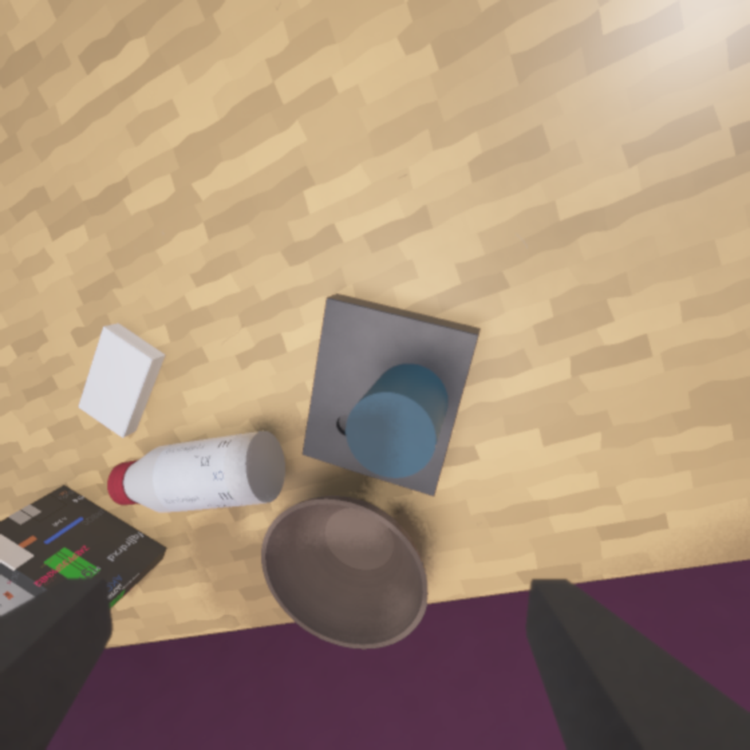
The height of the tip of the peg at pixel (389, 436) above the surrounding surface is 1.9 in.
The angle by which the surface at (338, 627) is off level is 66 deg.
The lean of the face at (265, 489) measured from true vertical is 0 deg.
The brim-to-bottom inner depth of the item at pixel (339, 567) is 1.4 in.
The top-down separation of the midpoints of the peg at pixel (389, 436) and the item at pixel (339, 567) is 4.5 in.
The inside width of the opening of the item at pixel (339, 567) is 3.9 in.
